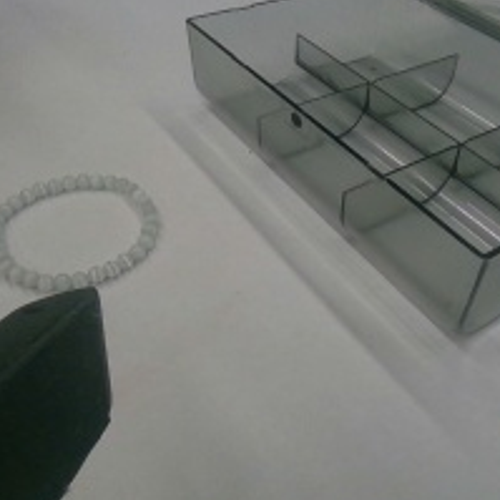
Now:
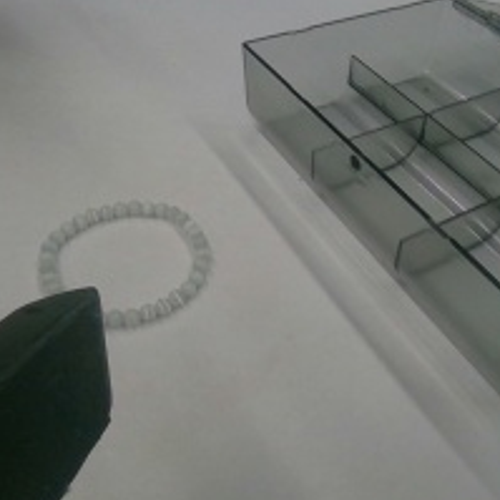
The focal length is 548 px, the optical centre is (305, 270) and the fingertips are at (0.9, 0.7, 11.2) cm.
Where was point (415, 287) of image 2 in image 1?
[364, 242]
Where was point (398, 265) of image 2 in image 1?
[344, 219]
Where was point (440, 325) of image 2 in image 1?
[389, 276]
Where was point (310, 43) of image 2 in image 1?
[254, 21]
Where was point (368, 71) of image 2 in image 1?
[314, 49]
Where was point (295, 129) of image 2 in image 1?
[245, 105]
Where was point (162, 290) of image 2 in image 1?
[110, 253]
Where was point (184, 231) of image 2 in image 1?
[132, 200]
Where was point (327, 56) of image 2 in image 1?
[273, 34]
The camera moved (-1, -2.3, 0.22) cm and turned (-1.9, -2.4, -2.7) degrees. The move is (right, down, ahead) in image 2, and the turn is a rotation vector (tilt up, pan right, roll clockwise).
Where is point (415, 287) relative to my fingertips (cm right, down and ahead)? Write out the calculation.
In image 1: (364, 242)
Lens distortion: small
With the camera's turn undone = (364, 242) rotated by (1.9, 2.4, 2.7) degrees = (389, 227)
Parallax in y = 227 − 287 = -60 px
Pixels from centre = 227 − 270 = -43 px
Depth = (focal length × move down − pixels from centre × move ahead) / parallax = (548 × (-2.3) − (-43) × 0.22) / (-60) = (-1260.4 − (-9.46)) / (-60) = -1250.94 / (-60) = 20.8 cm
Right of the camera = (x − centre x) × depth / focal length = (415 − 305) × 20.8 / 548 = 4.2 cm
Down from the camera = (y − centre y) × depth / focal length = (287 − 270) × 20.8 / 548 = 0.6 cm
From the fingertips = (right, down, depth) − fingertips = (4.2, 0.6, 20.8) − (0.9, 0.7, 11.2) = (3.3, -0.1, 9.6) cm
Between the fingers? no
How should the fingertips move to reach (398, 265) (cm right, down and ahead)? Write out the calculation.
In image 1: (344, 219)
Lens distortion: small
With the camera's turn undone = (344, 219) rotated by (1.9, 2.4, 2.7) degrees = (370, 203)
Parallax in y = 203 − 265 = -62 px
Pixels from centre = 203 − 270 = -67 px
Depth = (focal length × move down − pixels from centre × move ahead) / parallax = (548 × (-2.3) − (-67) × 0.22) / (-62) = (-1260.4 − (-14.74)) / (-62) = -1245.66 / (-62) = 20.1 cm
Right of the camera = (x − centre x) × depth / focal length = (398 − 305) × 20.1 / 548 = 3.4 cm
Down from the camera = (y − centre y) × depth / focal length = (265 − 270) × 20.1 / 548 = -0.2 cm
From the fingertips = (right, down, depth) − fingertips = (3.4, -0.2, 20.1) − (0.9, 0.7, 11.2) = (2.5, -0.9, 8.9) cm
Between the fingers? no
